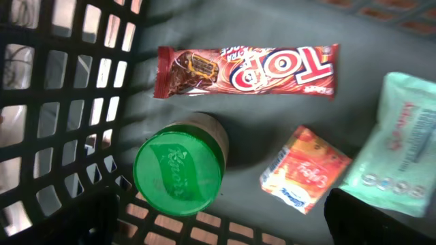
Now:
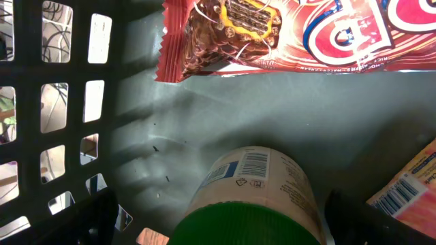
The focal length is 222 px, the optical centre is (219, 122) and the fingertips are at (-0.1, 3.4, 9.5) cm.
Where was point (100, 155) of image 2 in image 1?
[112, 143]
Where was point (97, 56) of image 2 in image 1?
[117, 83]
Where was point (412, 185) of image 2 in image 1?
[285, 150]
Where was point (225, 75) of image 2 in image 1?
[191, 95]
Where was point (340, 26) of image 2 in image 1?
[246, 72]
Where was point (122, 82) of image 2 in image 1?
[129, 97]
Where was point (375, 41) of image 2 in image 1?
[261, 80]
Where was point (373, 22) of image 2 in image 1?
[259, 71]
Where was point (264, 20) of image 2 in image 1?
[210, 68]
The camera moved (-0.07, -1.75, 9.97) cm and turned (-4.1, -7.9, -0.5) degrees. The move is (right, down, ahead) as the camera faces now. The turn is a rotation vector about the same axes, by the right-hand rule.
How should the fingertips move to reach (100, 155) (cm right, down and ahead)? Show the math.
Same point in image 1: (112, 143)
Lens distortion: small
Corrected for the turn = (112, 143) rotated by (4.1, 7.9, 0.5) degrees = (148, 126)
Disparity in x = 148 - 100 = 48 px
Pixels from centre = 148 - 219 = -71 px
Depth = (focal length * move right - pixels from centre * move ahead) / disparity = (222 * (-0.07) - (-71) * 9.97) / 48 = (-15.54 - (-707.87)) / 48 = 692.33 / 48 = 14.4 cm
Right of the camera = (x - centre x) * depth / focal length = (100 - 219) * 14.4 / 222 = -7.7 cm
Down from the camera = (y - centre y) * depth / focal length = (155 - 122) * 14.4 / 222 = 2.1 cm
From the fingertips = (right, down, depth) - fingertips = (-7.7, 2.1, 14.4) - (-0.1, 3.4, 9.5) = (-7.6, -1.3, 4.9) cm
Would the fingertips close on that exact spot? no
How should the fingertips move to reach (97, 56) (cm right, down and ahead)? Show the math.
Same point in image 1: (117, 83)
Lens distortion: small
Corrected for the turn = (117, 83) rotated by (4.1, 7.9, 0.5) degrees = (151, 68)
Disparity in x = 151 - 97 = 54 px
Pixels from centre = 151 - 219 = -68 px
Depth = (focal length * move right - pixels from centre * move ahead) / disparity = (222 * (-0.07) - (-68) * 9.97) / 54 = (-15.54 - (-677.96)) / 54 = 662.42 / 54 = 12.3 cm
Right of the camera = (x - centre x) * depth / focal length = (97 - 219) * 12.3 / 222 = -6.8 cm
Down from the camera = (y - centre y) * depth / focal length = (56 - 122) * 12.3 / 222 = -3.7 cm
From the fingertips = (right, down, depth) - fingertips = (-6.8, -3.7, 12.3) - (-0.1, 3.4, 9.5) = (-6.7, -7.1, 2.8) cm
Would the fingertips close on that exact spot? no
